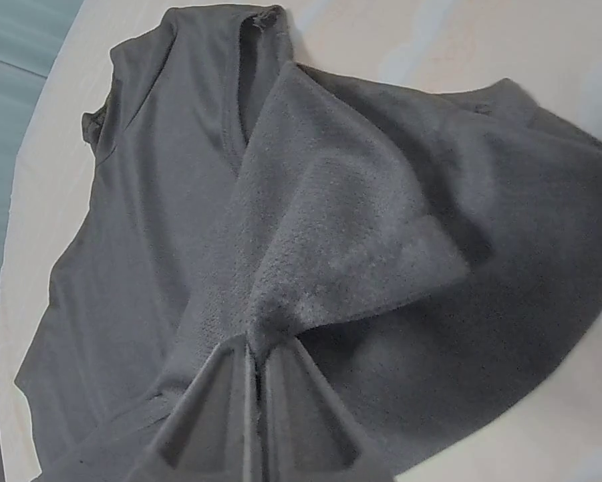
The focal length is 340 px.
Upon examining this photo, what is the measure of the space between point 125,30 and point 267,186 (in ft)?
1.425

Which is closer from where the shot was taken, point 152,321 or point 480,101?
point 480,101

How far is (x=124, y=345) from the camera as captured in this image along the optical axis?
0.803ft

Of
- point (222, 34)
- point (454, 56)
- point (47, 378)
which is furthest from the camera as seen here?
point (47, 378)

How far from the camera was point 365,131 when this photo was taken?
116mm

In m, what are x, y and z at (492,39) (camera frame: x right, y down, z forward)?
(0.074, -0.069, 0.107)

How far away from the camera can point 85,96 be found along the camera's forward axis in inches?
18.30

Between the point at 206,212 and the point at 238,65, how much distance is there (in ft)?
0.288

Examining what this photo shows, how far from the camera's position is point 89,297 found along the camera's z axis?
29.8cm

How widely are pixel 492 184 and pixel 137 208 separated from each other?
0.229 m

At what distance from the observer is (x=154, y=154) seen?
247mm

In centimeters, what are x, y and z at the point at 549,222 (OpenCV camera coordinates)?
(7.0, -0.2, 8.9)

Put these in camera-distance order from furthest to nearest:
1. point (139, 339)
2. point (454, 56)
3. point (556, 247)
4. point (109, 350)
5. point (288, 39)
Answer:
point (109, 350) → point (139, 339) → point (288, 39) → point (454, 56) → point (556, 247)

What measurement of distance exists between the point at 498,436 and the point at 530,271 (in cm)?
5.1

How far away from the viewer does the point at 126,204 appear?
0.873ft

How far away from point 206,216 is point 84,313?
209 millimetres

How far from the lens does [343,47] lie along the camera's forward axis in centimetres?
15.1

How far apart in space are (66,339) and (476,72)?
0.429 m

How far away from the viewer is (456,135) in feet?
0.348

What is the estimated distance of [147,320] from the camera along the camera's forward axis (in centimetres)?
22.2

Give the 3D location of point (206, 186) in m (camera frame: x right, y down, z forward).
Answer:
(-0.056, -0.031, 0.199)

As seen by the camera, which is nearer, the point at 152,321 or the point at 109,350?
the point at 152,321

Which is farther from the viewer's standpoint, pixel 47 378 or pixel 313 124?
pixel 47 378
